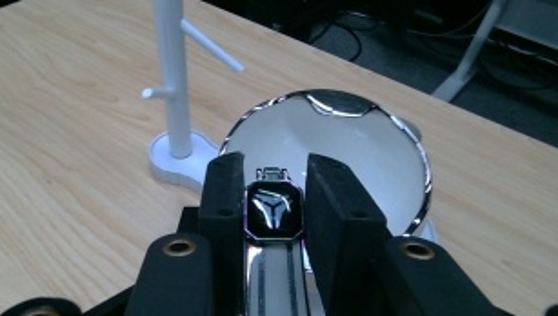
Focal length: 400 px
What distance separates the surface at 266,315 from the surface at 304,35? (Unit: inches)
73.2 inches.
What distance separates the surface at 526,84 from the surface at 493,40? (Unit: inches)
10.9 inches.
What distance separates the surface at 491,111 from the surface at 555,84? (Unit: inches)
15.9 inches.
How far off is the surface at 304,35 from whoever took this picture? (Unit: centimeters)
183.7 centimeters.
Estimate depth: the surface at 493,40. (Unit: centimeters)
190.4 centimeters.
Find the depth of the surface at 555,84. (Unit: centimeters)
177.3 centimeters.
